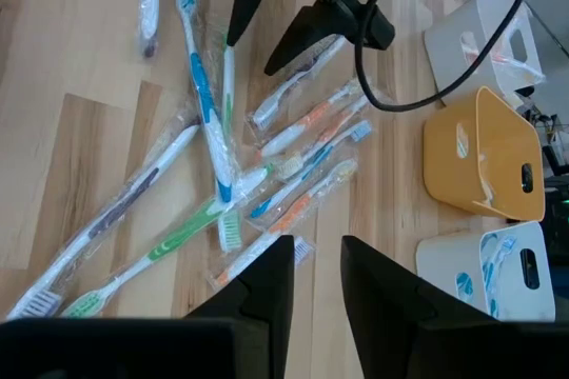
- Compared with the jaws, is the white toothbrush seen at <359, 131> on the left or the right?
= right
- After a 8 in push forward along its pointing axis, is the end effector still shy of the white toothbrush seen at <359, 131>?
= Yes.
